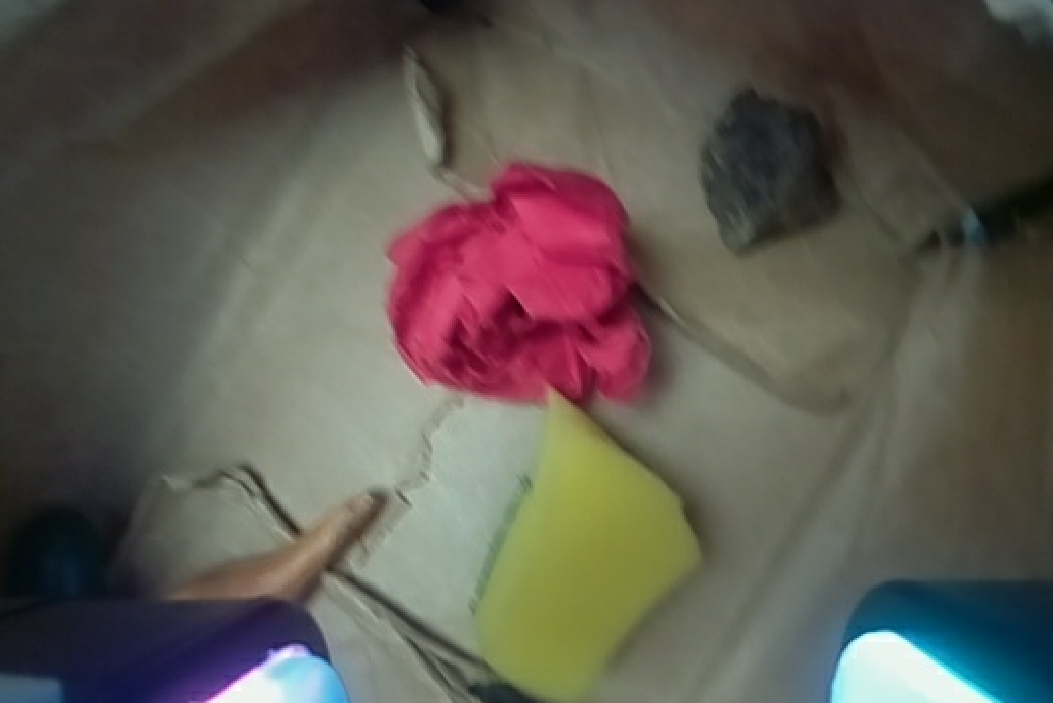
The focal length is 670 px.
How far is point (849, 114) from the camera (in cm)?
15.5
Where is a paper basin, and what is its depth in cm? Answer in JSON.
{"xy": [193, 278], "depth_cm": 18.5}
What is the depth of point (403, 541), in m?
0.18
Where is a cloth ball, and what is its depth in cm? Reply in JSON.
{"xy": [523, 282], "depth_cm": 12.6}
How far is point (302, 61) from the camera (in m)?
0.18
